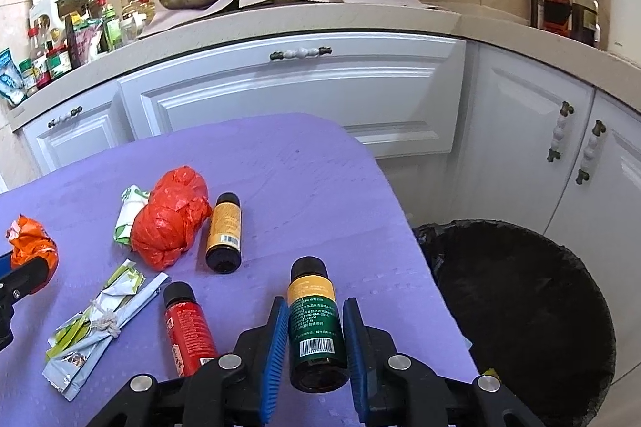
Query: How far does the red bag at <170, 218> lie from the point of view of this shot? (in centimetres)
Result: 17.9 centimetres
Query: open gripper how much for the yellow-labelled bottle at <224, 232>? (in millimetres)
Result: 22 millimetres
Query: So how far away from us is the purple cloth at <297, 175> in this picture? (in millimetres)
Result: 261 millimetres
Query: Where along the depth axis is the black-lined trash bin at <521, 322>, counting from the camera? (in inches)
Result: 12.0 inches
